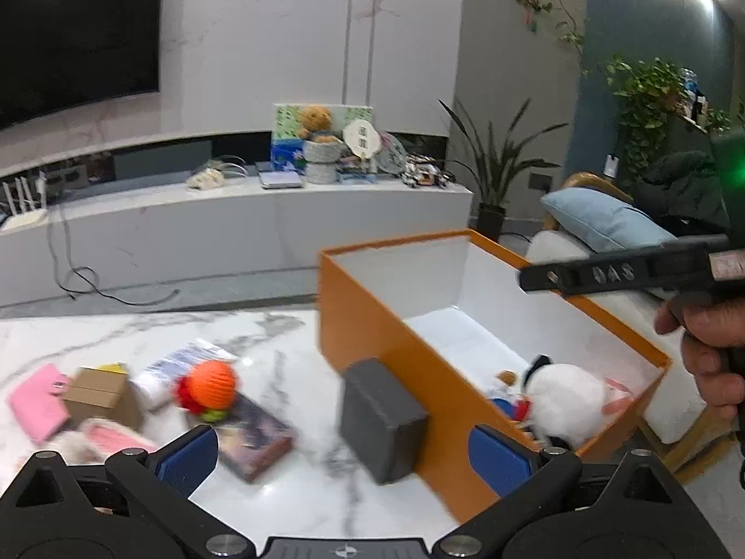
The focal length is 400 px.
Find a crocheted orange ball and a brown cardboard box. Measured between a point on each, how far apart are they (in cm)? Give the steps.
Crocheted orange ball: pixel (211, 380), depth ≈ 31.4 cm
Brown cardboard box: pixel (96, 392), depth ≈ 28.7 cm
Gap in the image plane ≈ 10.1 cm
Depth gap = 31.4 − 28.7 = 2.7 cm
Straight-line distance = √(gap in the image plane² + depth gap²) = √(10.1² + 2.7²) = 10.5 cm
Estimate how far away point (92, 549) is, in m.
0.05
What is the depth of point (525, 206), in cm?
193.4
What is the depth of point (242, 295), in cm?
132.5
